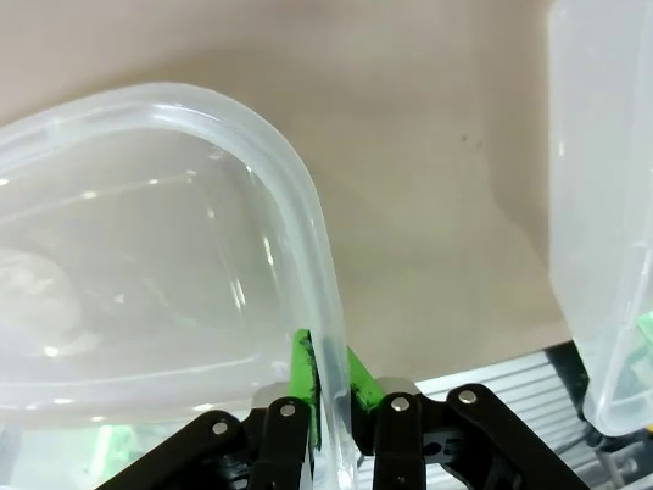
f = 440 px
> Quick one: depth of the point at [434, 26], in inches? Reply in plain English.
The point at [434, 26] is at a depth of 6.2 in.
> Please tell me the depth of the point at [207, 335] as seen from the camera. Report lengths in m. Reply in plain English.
The range from the camera to the point at [207, 335] is 0.208 m.
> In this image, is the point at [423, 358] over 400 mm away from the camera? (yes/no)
No
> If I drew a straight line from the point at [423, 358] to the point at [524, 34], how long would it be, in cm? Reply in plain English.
Going straight from the point at [423, 358] to the point at [524, 34] covers 18.5 cm.
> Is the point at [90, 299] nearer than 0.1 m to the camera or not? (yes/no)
No
